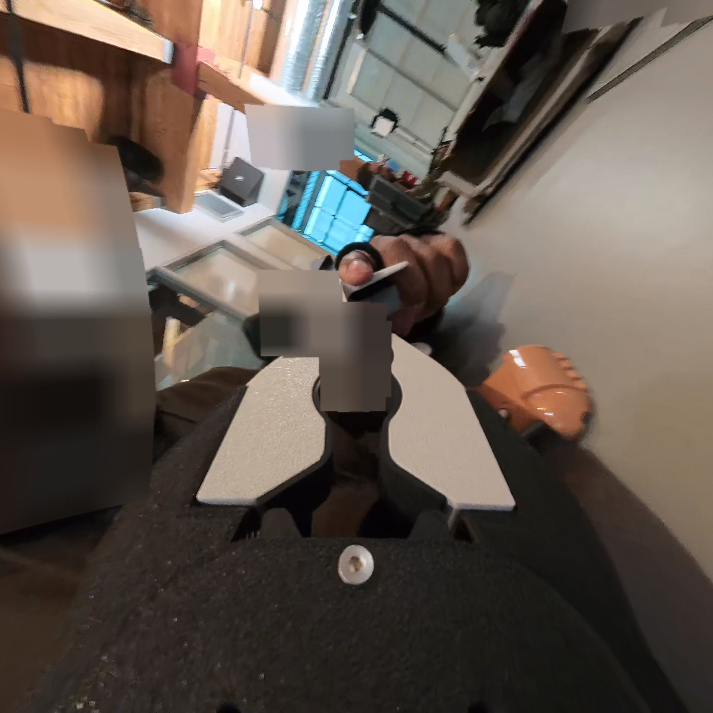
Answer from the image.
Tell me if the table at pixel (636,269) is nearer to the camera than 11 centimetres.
no
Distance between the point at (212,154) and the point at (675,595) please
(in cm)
508.2
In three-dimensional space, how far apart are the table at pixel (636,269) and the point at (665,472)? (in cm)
9.5
